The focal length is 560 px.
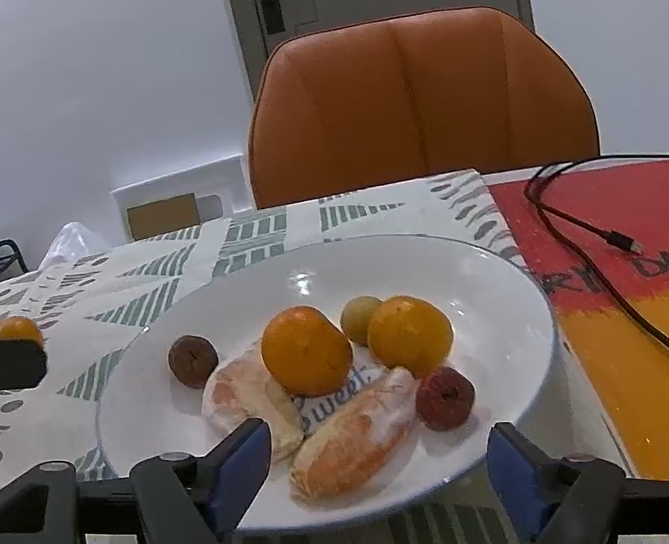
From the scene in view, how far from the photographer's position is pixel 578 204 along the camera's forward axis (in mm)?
417

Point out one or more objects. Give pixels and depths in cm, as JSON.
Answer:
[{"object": "orange chair", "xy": [420, 104], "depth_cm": 77.4}, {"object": "plate", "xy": [495, 298], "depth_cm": 25.5}, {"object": "small green fruit", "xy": [361, 318], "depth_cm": 26.9}]

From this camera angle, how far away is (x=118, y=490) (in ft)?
0.283

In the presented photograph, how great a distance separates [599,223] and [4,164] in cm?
197.2

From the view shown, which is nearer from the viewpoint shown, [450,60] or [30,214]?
[450,60]

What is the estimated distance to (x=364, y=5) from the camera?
154.1cm

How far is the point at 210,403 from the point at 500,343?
13.1 cm

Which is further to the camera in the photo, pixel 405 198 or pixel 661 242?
pixel 405 198

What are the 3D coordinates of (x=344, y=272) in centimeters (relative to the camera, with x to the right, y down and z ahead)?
(0.6, 0.0, 32.2)

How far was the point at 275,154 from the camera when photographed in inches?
27.68

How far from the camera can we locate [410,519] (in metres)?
0.192

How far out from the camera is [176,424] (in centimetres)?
25.4

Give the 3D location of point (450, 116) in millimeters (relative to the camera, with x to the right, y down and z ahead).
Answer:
(164, -225, 769)

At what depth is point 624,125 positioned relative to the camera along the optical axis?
1143 millimetres

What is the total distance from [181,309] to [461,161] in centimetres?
57.4

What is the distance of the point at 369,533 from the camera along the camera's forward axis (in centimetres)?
19.0

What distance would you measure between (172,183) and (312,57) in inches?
44.00

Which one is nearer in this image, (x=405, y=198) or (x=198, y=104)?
(x=405, y=198)
